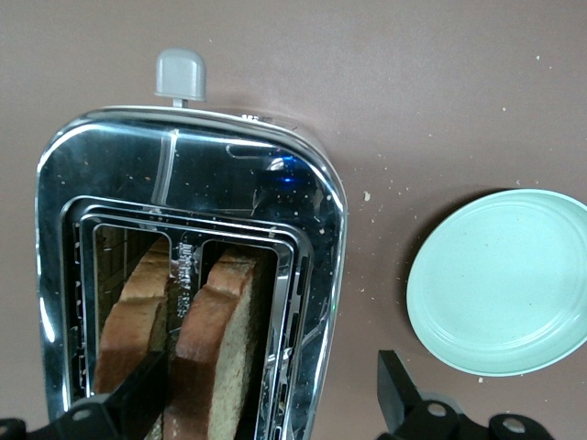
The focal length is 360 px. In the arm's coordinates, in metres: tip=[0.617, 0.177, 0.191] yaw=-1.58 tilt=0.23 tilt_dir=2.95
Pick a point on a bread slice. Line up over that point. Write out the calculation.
Bread slice: pixel (218, 335)
Going straight down, the gripper lands at: (277, 335)
Error right in the picture ≈ -0.020 m
Error up in the picture ≈ 0.023 m
Picture right, in the arm's axes = (cos(yaw), sin(yaw)) = (cos(-1.58), sin(-1.58)) = (-0.009, -1.000)
Picture up, in the arm's axes = (-sin(yaw), cos(yaw)) = (1.000, -0.009)
Move = error right · picture right + error up · picture up = -0.020 · (-0.009, -1.000) + 0.023 · (1.000, -0.009) = (0.023, 0.020) m
Target = tip + move = (0.617, 0.177) + (0.023, 0.020) = (0.640, 0.197) m
Distance to move = √(0.023² + 0.020²) = 0.030 m
Lined up before the move (within 0.02 m)? 0.030 ≥ 0.02, so no
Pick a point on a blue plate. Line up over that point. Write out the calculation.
Blue plate: pixel (498, 281)
Going straight down, the gripper lands at: (277, 335)
Error right in the picture ≈ 0.207 m
Error up in the picture ≈ -0.060 m (as if seen from straight overhead; perspective puts the point's pixel above the landing spot)
Picture right, in the arm's axes = (cos(yaw), sin(yaw)) = (cos(-1.58), sin(-1.58)) = (-0.009, -1.000)
Picture up, in the arm's axes = (-sin(yaw), cos(yaw)) = (1.000, -0.009)
Move = error right · picture right + error up · picture up = 0.207 · (-0.009, -1.000) + (-0.060) · (1.000, -0.009) = (-0.062, -0.206) m
Target = tip + move = (0.617, 0.177) + (-0.062, -0.206) = (0.555, -0.029) m
Distance to move = √((-0.062)² + (-0.206)²) = 0.215 m
Lined up before the move (within 0.02 m)? 0.215 ≥ 0.02, so no
